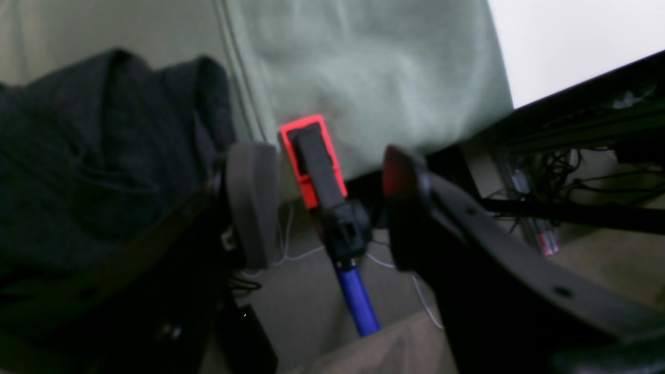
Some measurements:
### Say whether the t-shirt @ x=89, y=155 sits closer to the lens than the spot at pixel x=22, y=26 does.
yep

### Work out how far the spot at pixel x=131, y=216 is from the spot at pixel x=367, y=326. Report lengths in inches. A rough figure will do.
7in

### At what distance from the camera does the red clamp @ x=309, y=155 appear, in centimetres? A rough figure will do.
16cm.

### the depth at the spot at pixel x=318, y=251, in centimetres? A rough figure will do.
It's about 90cm away.

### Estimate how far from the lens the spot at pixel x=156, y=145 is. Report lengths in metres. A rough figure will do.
0.15m or so.

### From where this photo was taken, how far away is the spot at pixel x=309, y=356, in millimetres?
Depth: 896mm.

